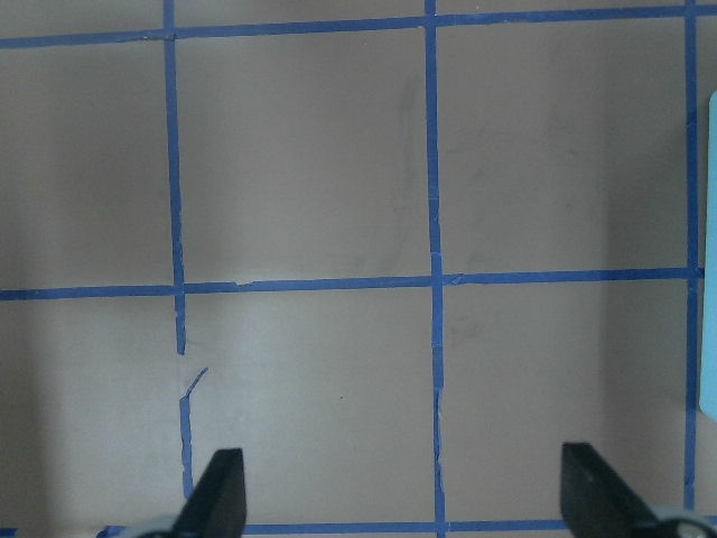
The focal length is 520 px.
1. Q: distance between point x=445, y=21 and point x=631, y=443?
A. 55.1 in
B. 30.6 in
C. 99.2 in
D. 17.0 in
D
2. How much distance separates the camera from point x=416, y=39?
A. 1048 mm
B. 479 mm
B
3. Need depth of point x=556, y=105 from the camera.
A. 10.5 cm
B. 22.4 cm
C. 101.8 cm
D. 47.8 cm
D
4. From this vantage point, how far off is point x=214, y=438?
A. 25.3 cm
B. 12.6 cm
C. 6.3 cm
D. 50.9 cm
D
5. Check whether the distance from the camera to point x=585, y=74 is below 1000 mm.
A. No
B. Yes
B
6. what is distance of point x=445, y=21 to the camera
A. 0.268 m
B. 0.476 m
B
